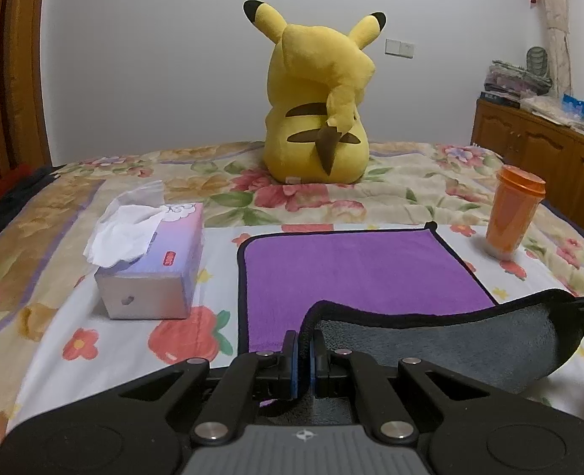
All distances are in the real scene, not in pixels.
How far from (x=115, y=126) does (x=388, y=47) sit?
1522 millimetres

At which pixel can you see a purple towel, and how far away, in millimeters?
(358, 268), 367 millimeters

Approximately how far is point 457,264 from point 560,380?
8.34 inches

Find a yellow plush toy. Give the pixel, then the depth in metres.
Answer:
(320, 99), 0.601 metres

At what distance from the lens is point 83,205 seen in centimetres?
52.8

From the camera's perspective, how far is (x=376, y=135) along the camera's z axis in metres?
1.69

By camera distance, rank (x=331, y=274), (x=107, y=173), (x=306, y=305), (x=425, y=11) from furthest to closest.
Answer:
(x=425, y=11), (x=107, y=173), (x=331, y=274), (x=306, y=305)

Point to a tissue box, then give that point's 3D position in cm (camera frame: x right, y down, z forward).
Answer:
[151,264], at (-13.0, 2.2, 26.8)

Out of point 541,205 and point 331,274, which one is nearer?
point 331,274

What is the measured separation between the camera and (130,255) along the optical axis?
267mm

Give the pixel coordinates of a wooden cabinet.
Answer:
(557, 153)

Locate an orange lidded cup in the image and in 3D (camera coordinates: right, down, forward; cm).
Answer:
[510,213], at (31.4, -4.2, 37.6)

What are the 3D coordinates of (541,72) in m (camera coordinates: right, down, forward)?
(1.568, -1.119, 1.330)

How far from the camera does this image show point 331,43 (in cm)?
53.0

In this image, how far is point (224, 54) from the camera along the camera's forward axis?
1360mm

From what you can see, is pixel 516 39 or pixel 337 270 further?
pixel 516 39

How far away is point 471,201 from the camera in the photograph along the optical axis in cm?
65.5

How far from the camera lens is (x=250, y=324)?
284 millimetres

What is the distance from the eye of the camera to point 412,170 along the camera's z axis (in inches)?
31.22

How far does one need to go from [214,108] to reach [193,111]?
112mm

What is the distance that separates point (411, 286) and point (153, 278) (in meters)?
0.27

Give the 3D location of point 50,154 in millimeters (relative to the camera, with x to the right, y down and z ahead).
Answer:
(-1416, -521, 1399)
